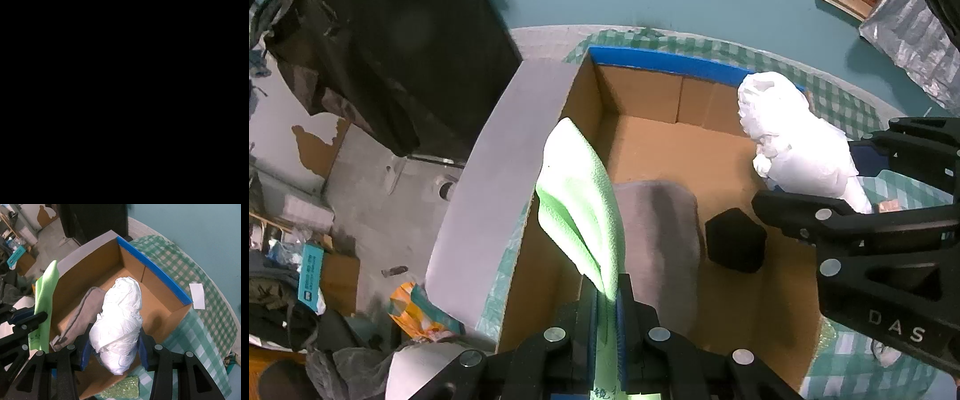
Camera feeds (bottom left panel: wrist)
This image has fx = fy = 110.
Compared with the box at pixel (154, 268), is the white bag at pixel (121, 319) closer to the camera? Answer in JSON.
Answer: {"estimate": true}
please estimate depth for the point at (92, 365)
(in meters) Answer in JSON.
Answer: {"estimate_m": 0.243}
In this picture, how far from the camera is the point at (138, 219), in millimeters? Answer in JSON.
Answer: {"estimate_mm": 752}
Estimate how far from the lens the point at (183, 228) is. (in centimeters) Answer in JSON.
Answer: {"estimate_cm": 50.4}
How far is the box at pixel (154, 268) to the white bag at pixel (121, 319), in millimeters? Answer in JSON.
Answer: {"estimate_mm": 158}
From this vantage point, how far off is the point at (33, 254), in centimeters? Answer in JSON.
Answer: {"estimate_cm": 131.4}
